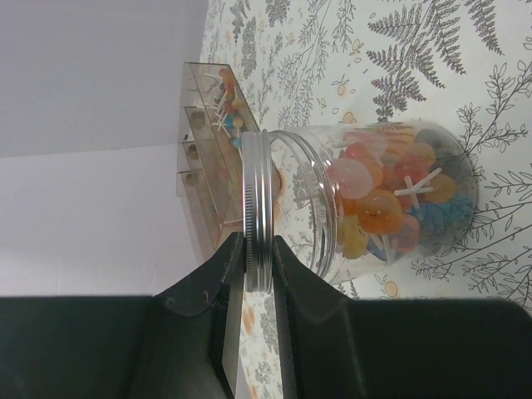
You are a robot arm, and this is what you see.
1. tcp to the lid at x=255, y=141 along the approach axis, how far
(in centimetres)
The approach depth from the fingertips to the lid is about 2.9 centimetres.
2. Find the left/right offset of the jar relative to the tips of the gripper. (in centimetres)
The left-right offset of the jar with respect to the end effector is 5.4 centimetres to the right.
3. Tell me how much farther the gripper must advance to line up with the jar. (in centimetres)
Along the gripper's pointing direction, the jar lies ahead of the fingertips by 1.7 centimetres.
